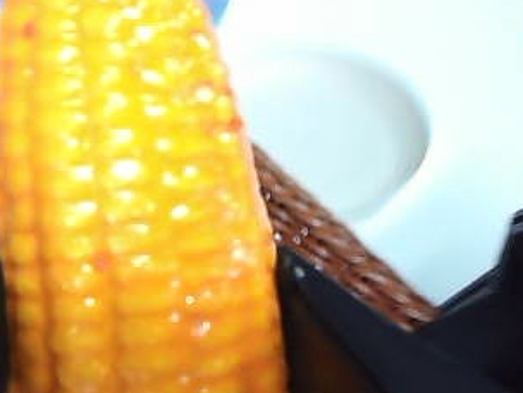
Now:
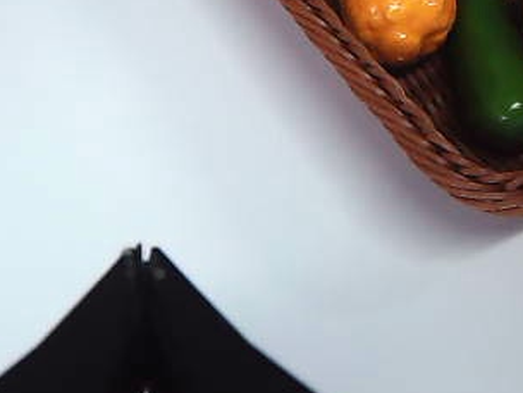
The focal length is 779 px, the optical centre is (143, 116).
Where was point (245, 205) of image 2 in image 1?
out of view
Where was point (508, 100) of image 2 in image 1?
out of view
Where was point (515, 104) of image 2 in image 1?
out of view
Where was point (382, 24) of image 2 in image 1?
out of view
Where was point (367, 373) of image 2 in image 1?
out of view
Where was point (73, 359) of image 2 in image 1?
on the gripper
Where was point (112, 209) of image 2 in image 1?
out of view
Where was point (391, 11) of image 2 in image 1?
out of view
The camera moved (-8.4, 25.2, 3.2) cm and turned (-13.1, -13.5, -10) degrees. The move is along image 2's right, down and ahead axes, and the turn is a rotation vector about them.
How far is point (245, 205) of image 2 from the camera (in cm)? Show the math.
Match in image 1: out of view, so can't triangulate
Depth ≈ 35.5 cm
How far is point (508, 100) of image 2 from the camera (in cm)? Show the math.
Match in image 1: out of view, so can't triangulate
Depth ≈ 31.8 cm
